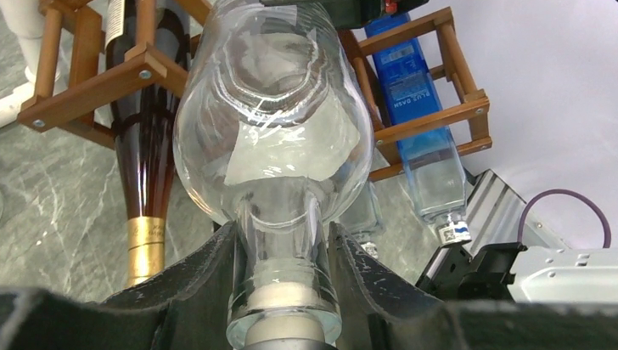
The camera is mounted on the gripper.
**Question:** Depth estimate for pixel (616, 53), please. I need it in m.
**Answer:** 0.477 metres

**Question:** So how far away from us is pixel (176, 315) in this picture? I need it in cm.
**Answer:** 6.2 centimetres

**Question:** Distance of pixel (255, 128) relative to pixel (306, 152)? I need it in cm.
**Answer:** 2.2 centimetres

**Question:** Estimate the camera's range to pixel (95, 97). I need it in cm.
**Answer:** 26.2 centimetres

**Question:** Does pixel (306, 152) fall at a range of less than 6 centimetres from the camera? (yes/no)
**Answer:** No

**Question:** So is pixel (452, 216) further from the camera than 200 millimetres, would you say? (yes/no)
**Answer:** Yes

